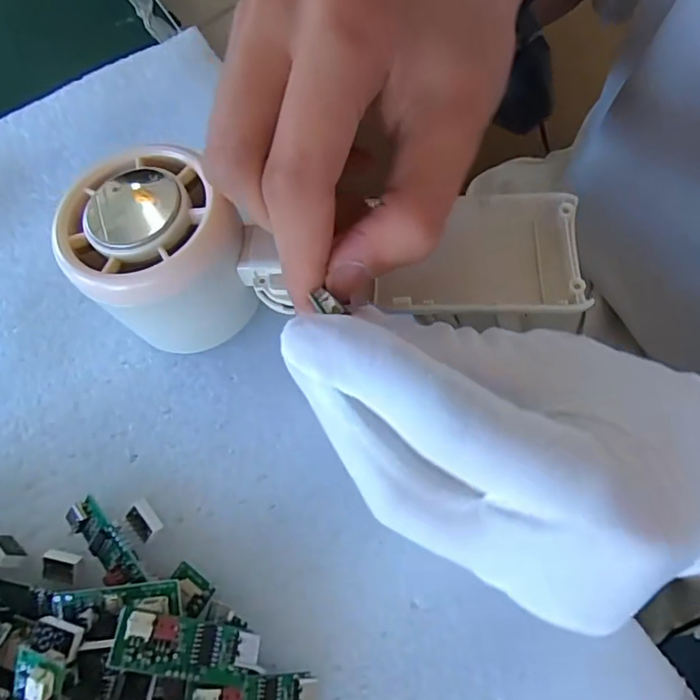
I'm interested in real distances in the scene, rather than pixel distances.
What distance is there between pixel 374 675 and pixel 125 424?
116mm

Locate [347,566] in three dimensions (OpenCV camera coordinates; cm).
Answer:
(-0.1, 6.9, 18.9)

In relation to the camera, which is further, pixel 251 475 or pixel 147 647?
pixel 251 475

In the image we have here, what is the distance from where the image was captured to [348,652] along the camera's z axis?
0.598 feet

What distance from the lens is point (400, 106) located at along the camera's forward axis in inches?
5.79

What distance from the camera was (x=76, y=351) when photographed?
21.1cm

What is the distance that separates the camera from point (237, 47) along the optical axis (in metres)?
0.138

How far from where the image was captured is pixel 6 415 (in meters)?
0.205

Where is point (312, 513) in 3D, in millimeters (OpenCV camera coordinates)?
(-13, 54, 193)

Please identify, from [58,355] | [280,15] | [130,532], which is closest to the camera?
[280,15]

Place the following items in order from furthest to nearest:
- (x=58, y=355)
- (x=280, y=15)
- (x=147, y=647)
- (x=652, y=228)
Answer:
(x=652, y=228) → (x=58, y=355) → (x=147, y=647) → (x=280, y=15)

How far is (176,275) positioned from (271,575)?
101 millimetres

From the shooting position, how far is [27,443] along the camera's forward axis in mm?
202

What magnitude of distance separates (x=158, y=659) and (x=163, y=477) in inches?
2.19

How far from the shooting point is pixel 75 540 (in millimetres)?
190

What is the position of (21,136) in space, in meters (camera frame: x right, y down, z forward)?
(-0.150, -0.098, 0.241)

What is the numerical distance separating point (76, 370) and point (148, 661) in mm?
104

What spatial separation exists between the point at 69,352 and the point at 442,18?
0.175 meters

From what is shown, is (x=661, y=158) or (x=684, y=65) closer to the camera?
(x=684, y=65)

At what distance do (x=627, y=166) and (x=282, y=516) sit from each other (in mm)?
243

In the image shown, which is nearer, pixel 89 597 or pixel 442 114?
pixel 442 114

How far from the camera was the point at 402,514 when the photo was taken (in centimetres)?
14.0

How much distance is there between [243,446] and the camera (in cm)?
19.8
